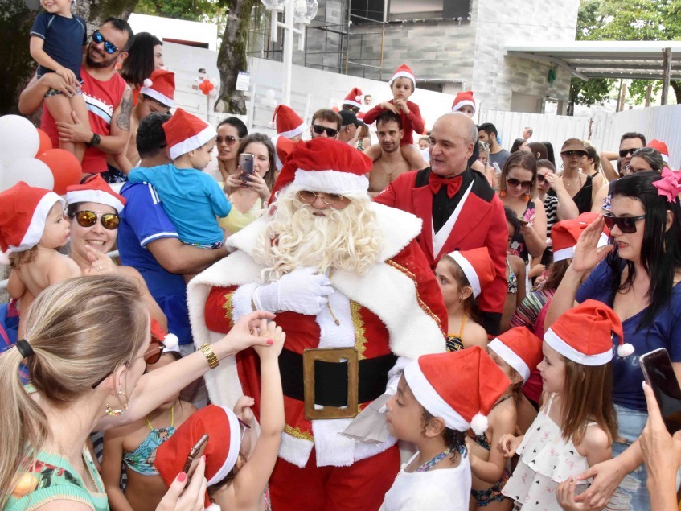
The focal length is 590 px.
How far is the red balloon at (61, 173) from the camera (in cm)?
354.7
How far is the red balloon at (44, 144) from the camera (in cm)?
377.0
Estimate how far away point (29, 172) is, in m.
3.432
